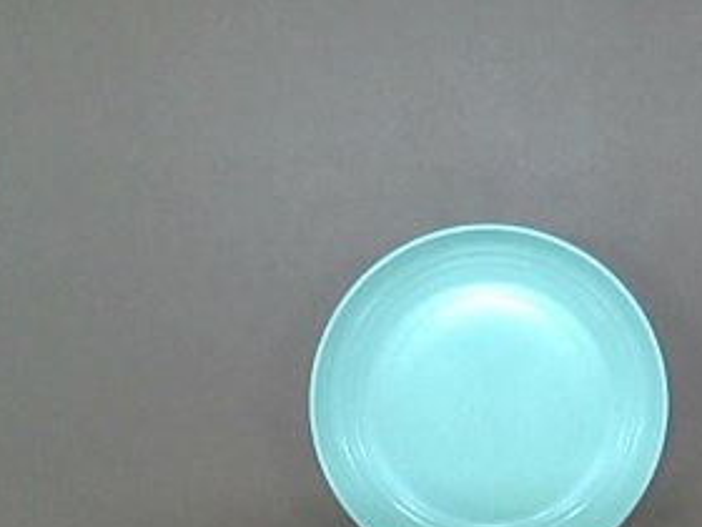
The camera's distance to the point at (492, 330) comes out to 544 mm.
The camera depth at the point at (156, 23) is 584 mm.
From the viewpoint of this photo, the point at (547, 503) is 532 mm away.
The point at (404, 370) sits 549 mm from the camera.
